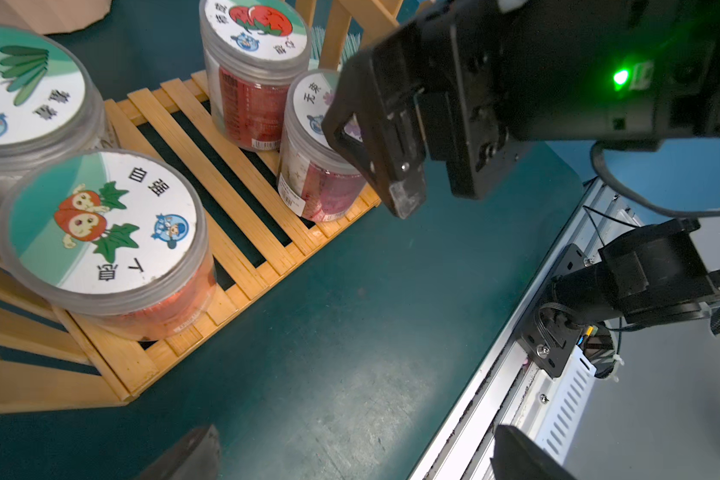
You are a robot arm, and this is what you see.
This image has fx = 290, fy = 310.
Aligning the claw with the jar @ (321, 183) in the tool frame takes 3 centimetres left and 4 centimetres up.
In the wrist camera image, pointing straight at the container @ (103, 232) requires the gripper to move up.
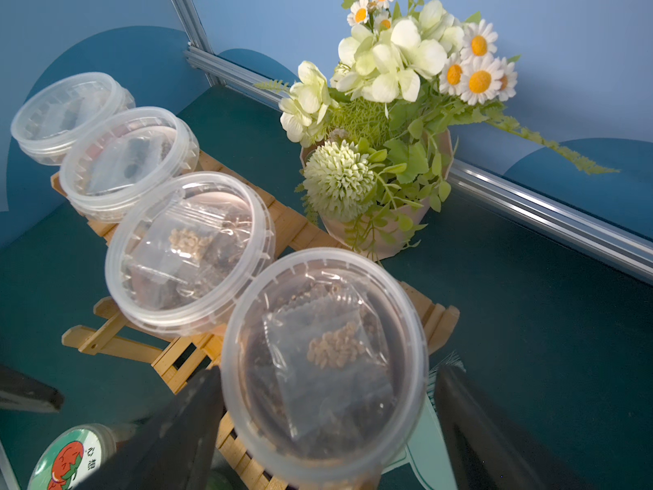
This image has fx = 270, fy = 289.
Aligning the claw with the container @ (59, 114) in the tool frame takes 18 centimetres left and 7 centimetres up.
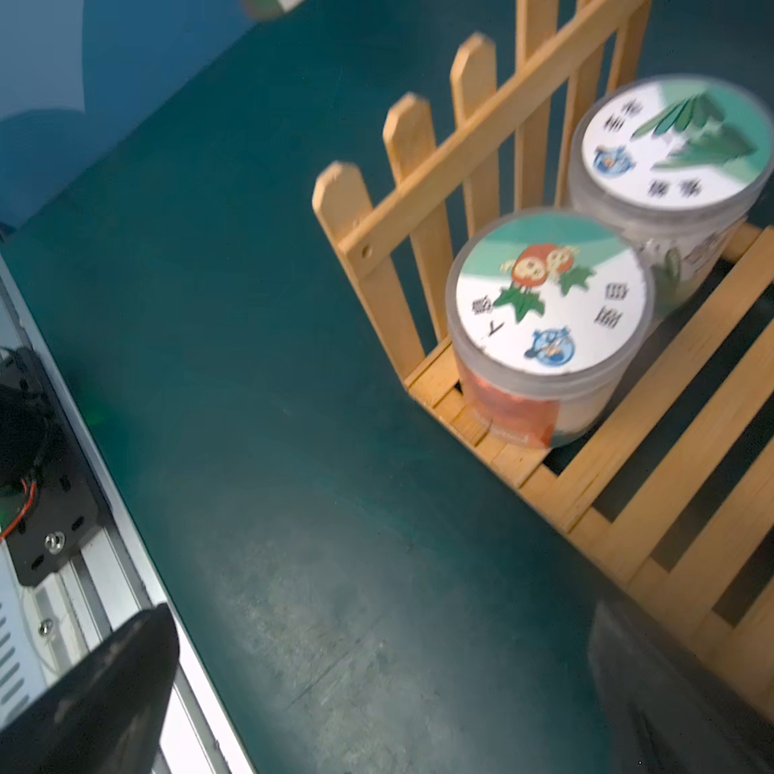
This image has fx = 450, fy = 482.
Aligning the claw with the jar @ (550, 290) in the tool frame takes 7 centimetres right and 3 centimetres up.
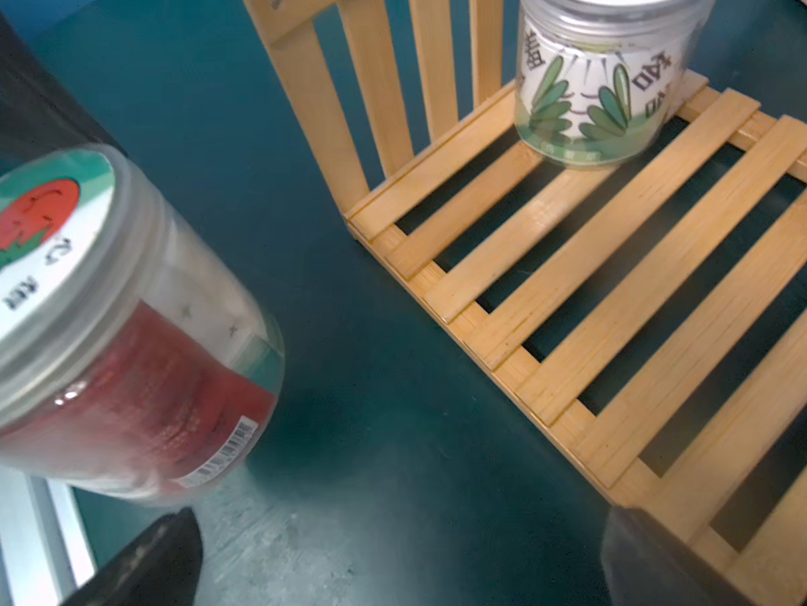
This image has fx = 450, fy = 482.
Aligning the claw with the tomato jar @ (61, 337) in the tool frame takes 8 centimetres left and 3 centimetres up.
